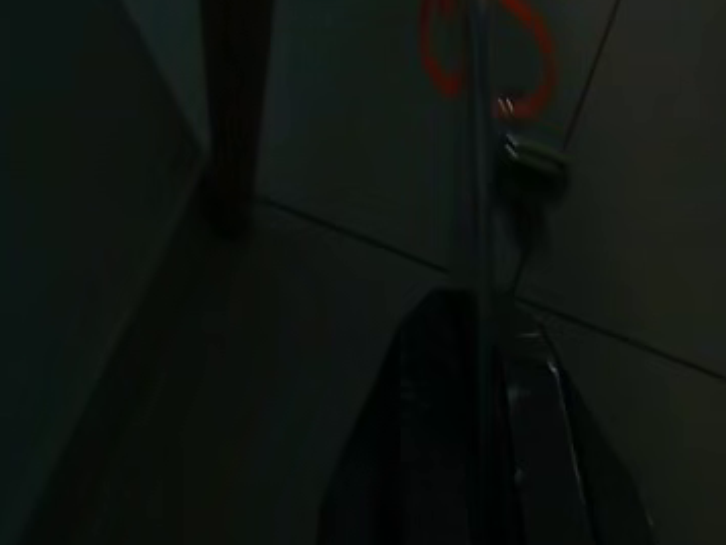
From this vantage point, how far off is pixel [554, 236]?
74.9 cm

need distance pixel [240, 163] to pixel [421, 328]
62.2 cm

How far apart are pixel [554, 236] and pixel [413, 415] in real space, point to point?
69.4 cm

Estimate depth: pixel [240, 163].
69.3 cm

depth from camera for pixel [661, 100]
77.2 cm

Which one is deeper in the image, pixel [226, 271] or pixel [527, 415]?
Pixel [226, 271]

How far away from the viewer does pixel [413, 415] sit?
7.8 cm

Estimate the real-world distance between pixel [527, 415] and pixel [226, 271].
70.9 cm

